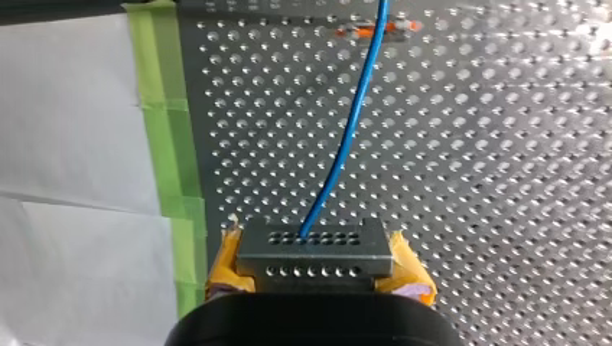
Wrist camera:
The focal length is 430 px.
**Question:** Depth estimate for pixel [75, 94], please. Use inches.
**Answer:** 17.9 in.

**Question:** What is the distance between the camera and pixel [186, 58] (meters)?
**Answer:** 0.411 m.

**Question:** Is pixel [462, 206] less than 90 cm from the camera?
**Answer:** Yes.

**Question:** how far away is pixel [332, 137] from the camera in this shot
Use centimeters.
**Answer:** 40.6 cm.

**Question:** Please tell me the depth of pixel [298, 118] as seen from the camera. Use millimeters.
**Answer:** 407 mm.

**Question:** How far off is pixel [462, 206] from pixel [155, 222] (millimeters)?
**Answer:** 325 mm.

